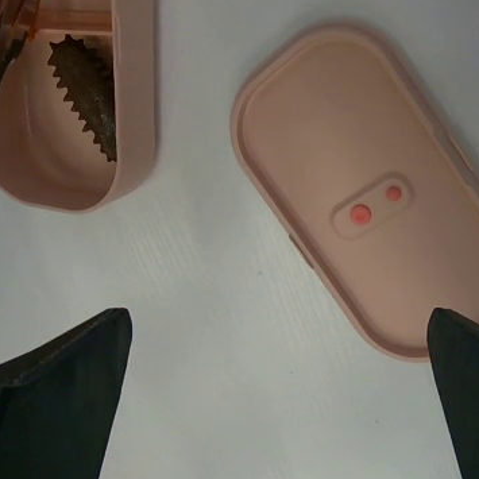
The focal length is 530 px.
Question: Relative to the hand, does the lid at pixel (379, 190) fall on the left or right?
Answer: right

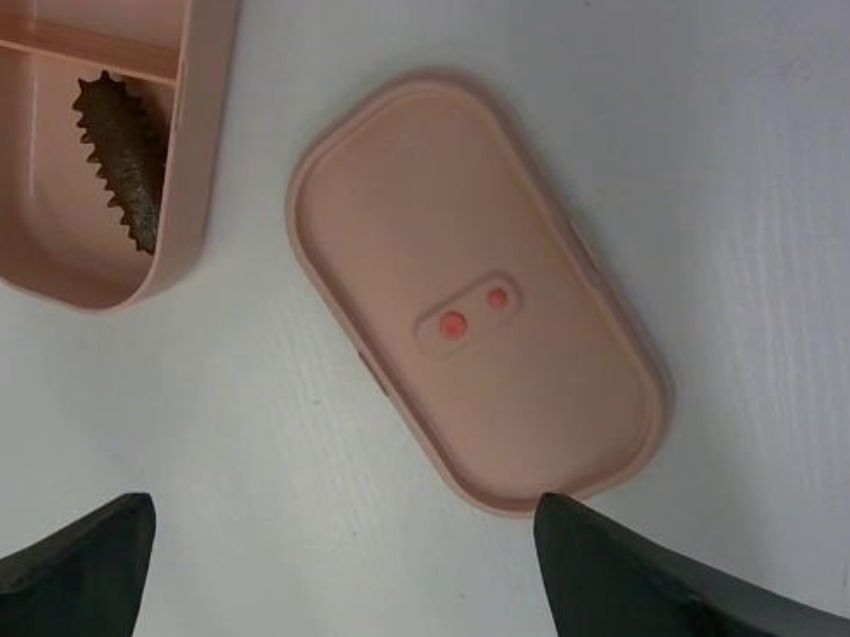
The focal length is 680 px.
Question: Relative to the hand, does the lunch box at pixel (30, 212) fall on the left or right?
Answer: left

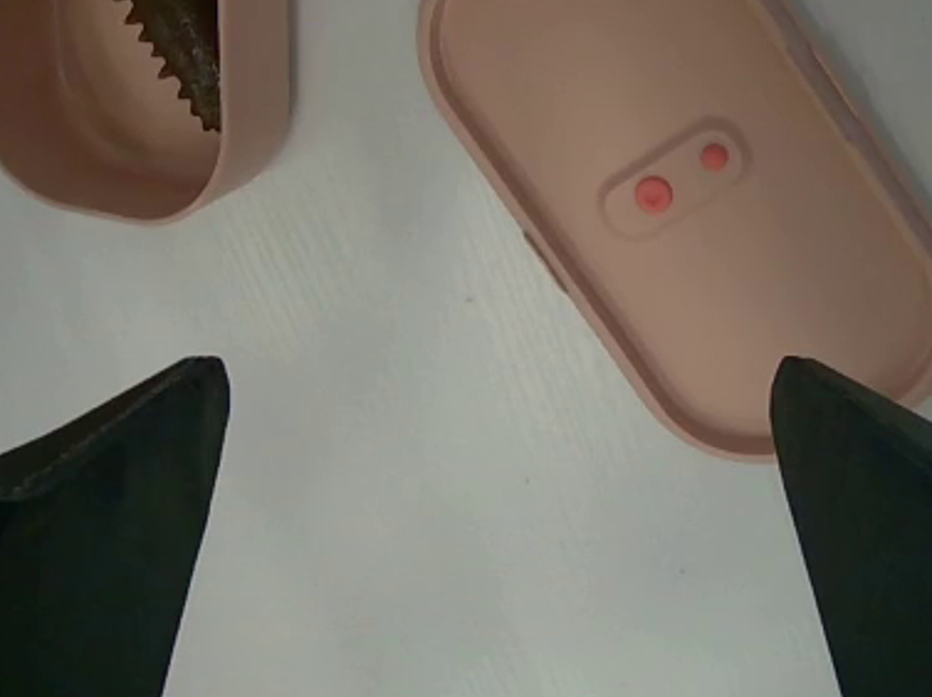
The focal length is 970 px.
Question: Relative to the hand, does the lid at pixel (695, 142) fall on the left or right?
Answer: right

